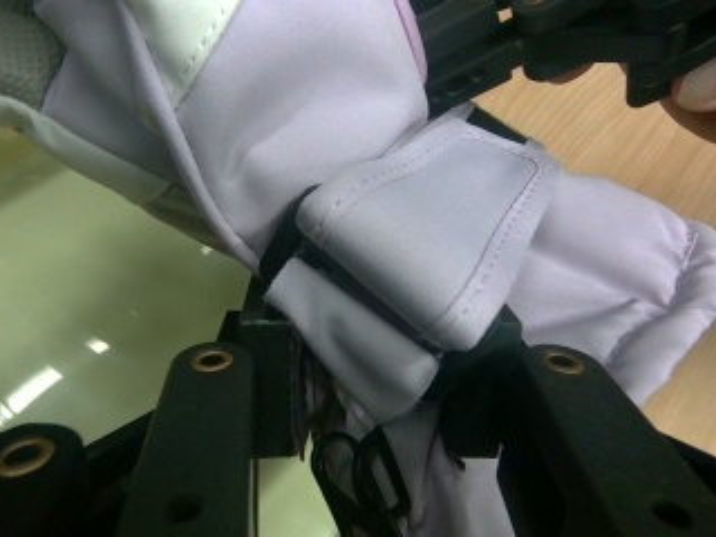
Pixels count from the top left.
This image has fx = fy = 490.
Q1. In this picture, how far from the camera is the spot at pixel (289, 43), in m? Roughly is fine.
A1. 0.07

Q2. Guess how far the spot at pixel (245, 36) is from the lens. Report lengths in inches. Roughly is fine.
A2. 3

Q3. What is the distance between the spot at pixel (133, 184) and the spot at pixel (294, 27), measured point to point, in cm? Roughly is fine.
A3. 4

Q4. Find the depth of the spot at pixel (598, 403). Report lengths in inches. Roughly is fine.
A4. 3

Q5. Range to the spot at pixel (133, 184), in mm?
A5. 88

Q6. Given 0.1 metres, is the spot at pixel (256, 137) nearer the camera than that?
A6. yep

